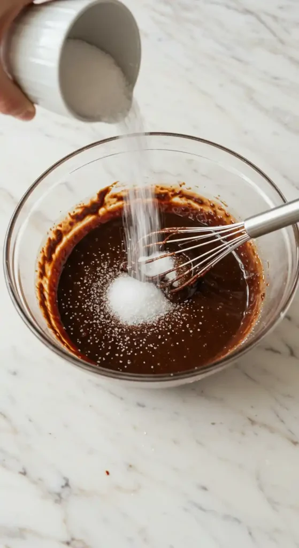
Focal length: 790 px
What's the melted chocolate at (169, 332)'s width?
Around 17.0 centimeters
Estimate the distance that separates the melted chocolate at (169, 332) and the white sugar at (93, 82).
Around 19.3 centimeters
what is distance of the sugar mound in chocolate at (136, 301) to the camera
Around 59.6 centimeters
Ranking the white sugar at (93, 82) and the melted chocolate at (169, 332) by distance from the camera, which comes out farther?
The melted chocolate
